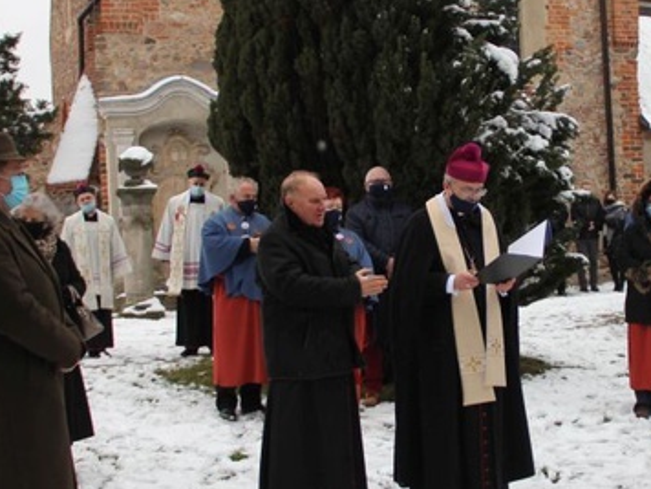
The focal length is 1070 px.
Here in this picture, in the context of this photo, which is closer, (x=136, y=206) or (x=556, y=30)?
(x=136, y=206)

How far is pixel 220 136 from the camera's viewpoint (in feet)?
31.1

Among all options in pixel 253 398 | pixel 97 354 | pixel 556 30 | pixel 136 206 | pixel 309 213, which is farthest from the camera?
pixel 556 30

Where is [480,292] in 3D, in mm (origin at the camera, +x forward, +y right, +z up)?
(5805, 845, -261)

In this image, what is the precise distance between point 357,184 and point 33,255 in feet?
15.8

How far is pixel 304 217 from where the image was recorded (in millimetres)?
5659

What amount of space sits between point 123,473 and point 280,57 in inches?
149

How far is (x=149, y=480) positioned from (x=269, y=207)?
3.05 meters

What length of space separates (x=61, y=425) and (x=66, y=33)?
1878 cm

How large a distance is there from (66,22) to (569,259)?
1507 centimetres

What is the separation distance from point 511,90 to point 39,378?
19.2 ft

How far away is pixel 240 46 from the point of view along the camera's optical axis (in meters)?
9.30

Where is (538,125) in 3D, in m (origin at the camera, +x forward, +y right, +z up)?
(9.28, 1.87, 1.05)

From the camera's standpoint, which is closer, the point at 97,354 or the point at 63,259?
the point at 63,259

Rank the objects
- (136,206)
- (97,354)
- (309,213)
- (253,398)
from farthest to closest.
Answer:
1. (136,206)
2. (97,354)
3. (253,398)
4. (309,213)

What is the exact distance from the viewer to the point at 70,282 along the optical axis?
8.65 m

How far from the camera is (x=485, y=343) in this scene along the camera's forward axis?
5.70m

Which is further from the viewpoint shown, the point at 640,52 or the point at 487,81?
the point at 640,52

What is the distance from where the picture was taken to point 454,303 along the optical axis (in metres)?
5.74

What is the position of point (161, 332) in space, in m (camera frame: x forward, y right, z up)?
(13.42, -1.98, -1.07)

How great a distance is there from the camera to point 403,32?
8.82 metres

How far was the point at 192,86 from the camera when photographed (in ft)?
55.5

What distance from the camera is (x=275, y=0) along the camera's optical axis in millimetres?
9026
